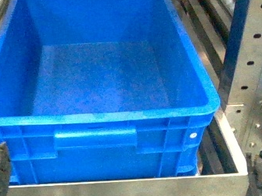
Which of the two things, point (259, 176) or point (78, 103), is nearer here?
point (259, 176)

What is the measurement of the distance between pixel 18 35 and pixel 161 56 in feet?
1.00

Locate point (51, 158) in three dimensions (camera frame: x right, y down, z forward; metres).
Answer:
(-0.110, 0.084, 0.421)

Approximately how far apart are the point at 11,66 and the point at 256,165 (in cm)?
50.1

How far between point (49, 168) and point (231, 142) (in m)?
0.29

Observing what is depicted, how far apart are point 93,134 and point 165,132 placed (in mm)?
95

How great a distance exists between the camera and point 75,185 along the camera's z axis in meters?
0.42

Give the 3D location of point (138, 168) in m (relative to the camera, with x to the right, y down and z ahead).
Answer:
(0.011, 0.104, 0.462)

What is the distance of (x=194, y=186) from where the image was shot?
45.3 cm

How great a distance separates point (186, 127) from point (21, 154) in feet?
0.73

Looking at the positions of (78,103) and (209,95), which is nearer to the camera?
(209,95)

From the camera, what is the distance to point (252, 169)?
100 millimetres

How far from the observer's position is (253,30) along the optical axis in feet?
1.56

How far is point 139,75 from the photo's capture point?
2.332 feet

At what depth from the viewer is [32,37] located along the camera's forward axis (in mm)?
712

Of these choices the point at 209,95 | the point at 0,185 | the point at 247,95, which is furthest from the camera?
the point at 247,95

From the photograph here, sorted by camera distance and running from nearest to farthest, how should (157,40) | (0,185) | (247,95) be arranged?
1. (0,185)
2. (247,95)
3. (157,40)

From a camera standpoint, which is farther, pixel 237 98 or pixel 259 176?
pixel 237 98

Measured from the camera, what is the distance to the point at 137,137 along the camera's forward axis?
0.40 meters

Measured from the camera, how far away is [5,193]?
0.304 feet

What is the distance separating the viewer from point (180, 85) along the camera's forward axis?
0.55 m

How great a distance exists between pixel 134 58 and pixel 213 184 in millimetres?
390

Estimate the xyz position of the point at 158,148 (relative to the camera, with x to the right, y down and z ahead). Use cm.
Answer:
(3.7, 7.0, 43.5)
